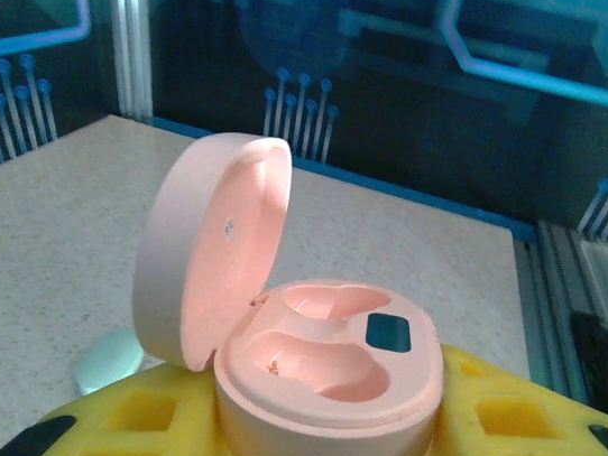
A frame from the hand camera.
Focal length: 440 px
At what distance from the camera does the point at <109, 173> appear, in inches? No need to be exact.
25 inches
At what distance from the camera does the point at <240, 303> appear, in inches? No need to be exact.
4 inches
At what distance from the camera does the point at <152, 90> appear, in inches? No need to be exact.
31 inches
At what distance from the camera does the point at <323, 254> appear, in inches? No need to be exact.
21 inches
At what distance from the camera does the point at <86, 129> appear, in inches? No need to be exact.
28 inches
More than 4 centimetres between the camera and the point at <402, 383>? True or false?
true
